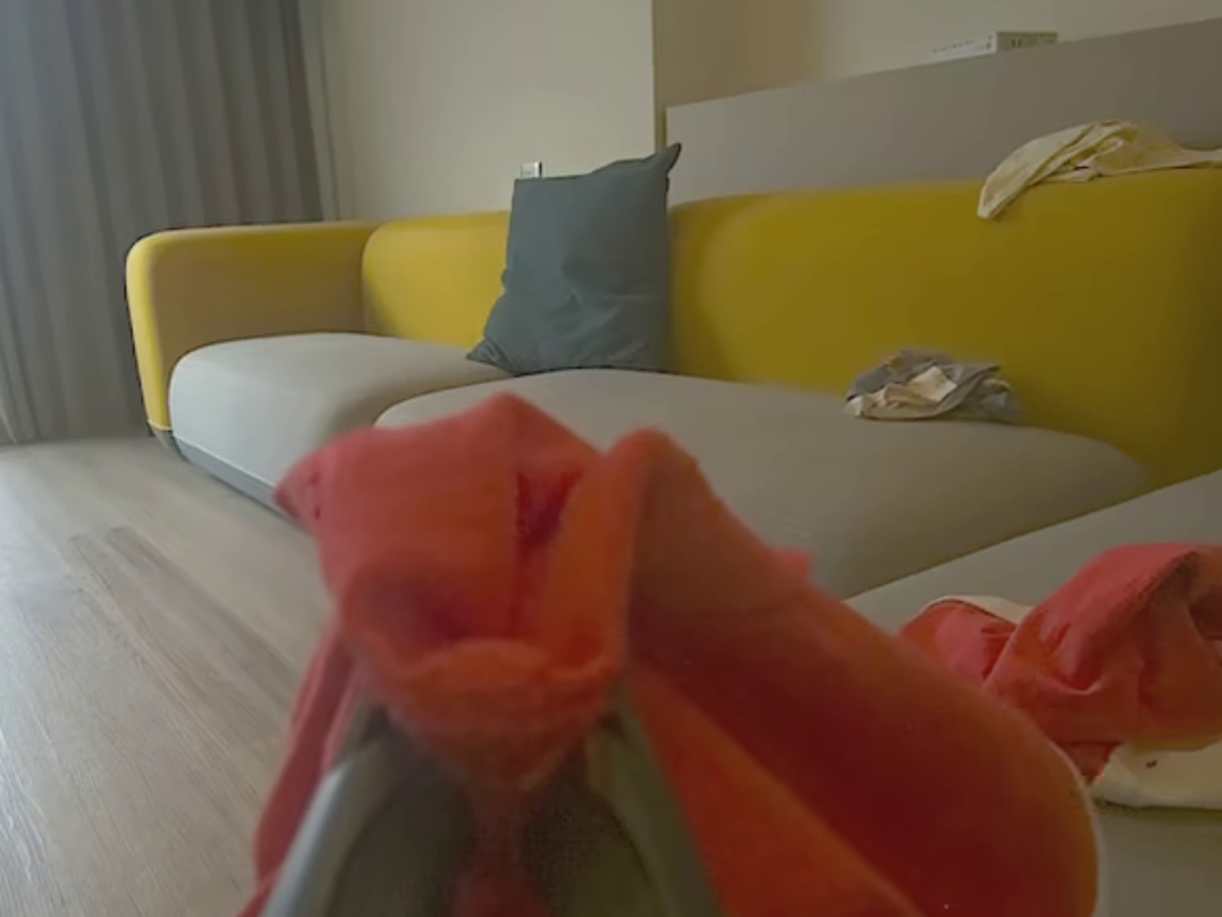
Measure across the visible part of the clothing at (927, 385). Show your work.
Real size ~ 18.3 cm
Opposite edges: (854, 383), (1010, 388)
Size in the image = sqrt((1010 - 854)**2 + (388 - 383)**2) = 156 px
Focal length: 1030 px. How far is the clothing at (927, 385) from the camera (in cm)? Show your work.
Distance from the camera = focal length * real size / size in the image = 1030 * 18.3 / 156 = 120.8 cm
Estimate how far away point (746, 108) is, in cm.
191.9
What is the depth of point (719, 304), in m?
1.71
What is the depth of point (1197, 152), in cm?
129.8
